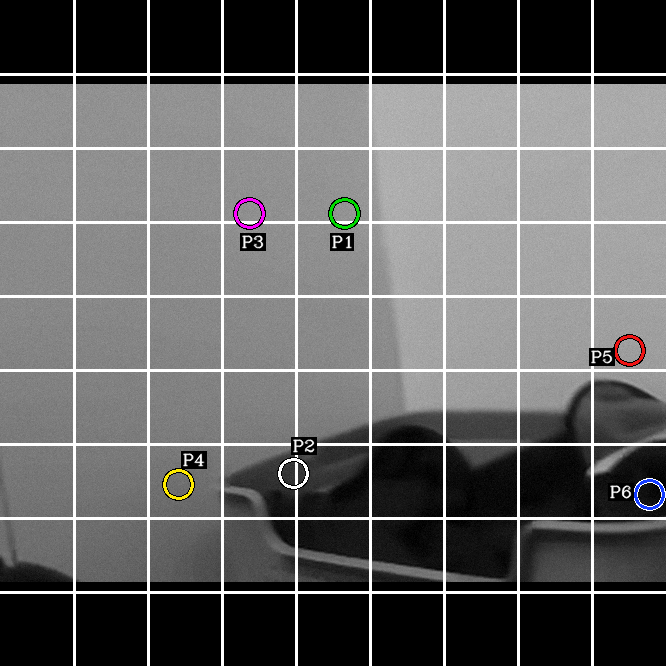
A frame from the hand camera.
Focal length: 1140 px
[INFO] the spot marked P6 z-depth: 68.2 cm
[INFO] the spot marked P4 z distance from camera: 94.3 cm
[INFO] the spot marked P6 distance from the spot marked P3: 43.6 cm
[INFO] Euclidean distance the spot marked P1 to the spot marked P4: 28.7 cm
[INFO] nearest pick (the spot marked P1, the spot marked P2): the spot marked P2
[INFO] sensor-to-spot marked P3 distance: 97.7 cm
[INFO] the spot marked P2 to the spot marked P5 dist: 26.5 cm
